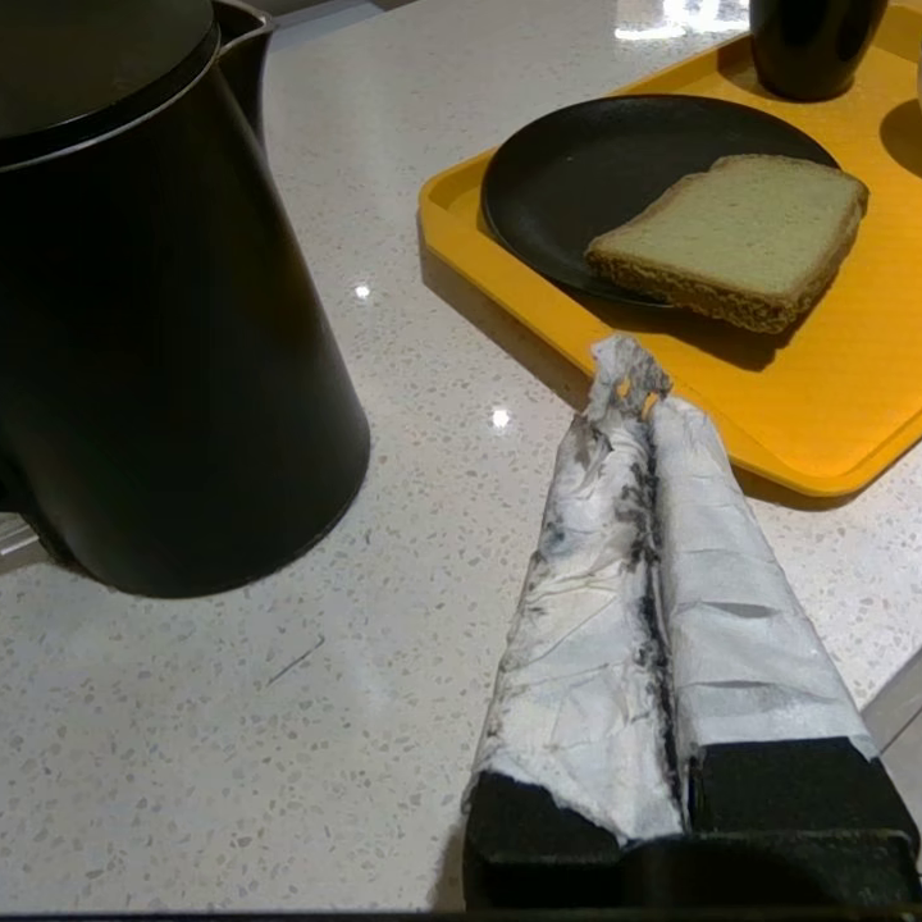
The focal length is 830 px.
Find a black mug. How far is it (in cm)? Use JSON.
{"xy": [809, 45], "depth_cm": 51.8}
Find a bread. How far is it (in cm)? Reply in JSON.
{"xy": [733, 237], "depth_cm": 40.1}
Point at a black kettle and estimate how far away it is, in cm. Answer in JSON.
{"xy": [49, 282], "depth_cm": 21.8}
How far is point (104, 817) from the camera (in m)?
0.271
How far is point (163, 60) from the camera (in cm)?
21.1
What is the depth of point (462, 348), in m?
0.409
